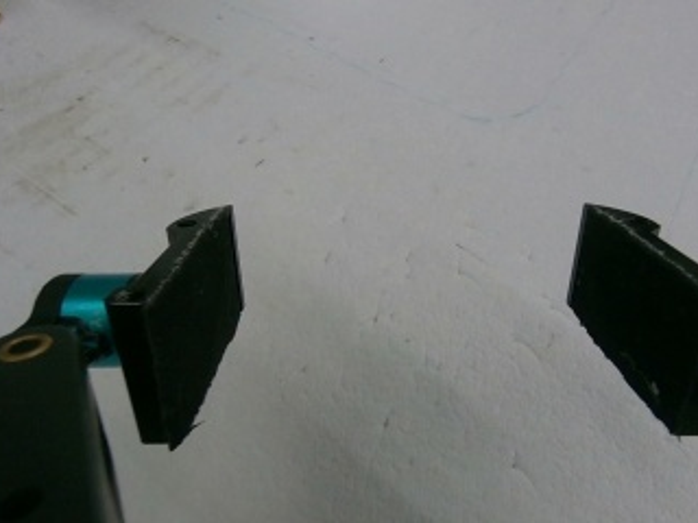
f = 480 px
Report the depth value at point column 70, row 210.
17.1 cm.
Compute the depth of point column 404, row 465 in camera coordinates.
13.0 cm.
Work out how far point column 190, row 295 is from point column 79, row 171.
12.5 cm.
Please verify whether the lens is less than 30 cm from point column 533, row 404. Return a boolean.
True
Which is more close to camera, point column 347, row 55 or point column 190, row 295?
Point column 190, row 295.
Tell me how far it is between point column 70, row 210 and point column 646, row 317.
17.8 cm.
